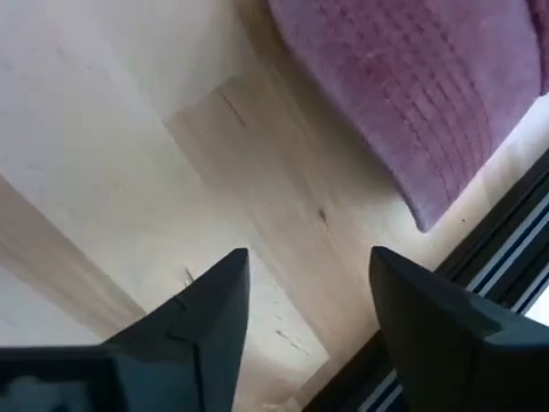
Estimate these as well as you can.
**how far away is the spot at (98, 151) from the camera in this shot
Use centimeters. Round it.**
11 cm

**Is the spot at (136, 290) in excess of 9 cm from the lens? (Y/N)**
Y

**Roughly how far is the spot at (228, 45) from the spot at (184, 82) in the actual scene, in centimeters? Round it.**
2 cm

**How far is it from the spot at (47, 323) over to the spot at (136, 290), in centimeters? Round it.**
3 cm

